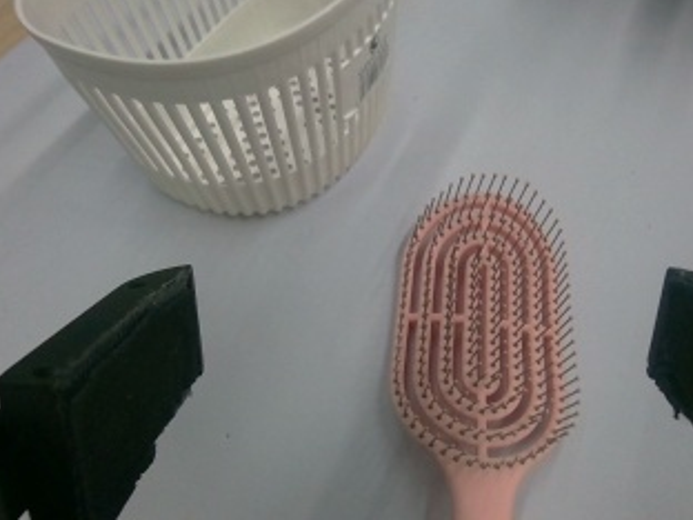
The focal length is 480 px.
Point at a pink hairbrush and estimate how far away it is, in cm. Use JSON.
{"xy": [485, 381], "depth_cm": 18.9}
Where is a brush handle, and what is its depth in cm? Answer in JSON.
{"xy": [480, 487], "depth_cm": 16.5}
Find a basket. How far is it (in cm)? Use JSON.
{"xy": [229, 76], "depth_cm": 15.7}
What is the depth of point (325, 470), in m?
0.188
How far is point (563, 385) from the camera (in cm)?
19.4
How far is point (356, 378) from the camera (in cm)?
20.5
